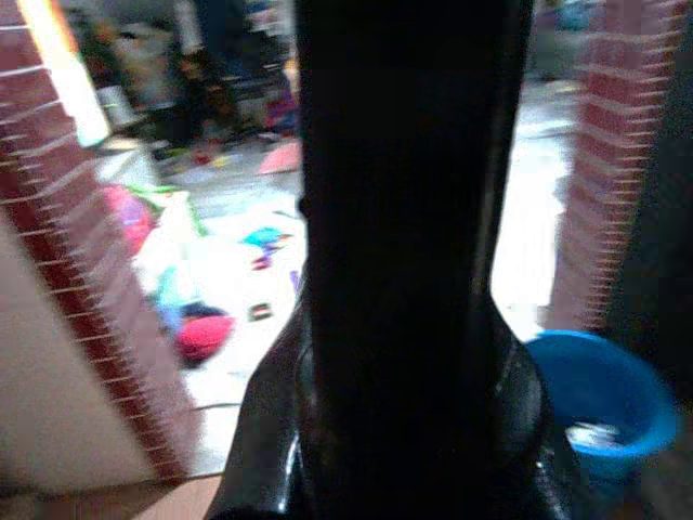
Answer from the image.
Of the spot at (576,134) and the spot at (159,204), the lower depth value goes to the spot at (576,134).
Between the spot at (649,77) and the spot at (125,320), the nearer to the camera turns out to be the spot at (649,77).
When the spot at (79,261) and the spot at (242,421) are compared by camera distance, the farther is the spot at (79,261).
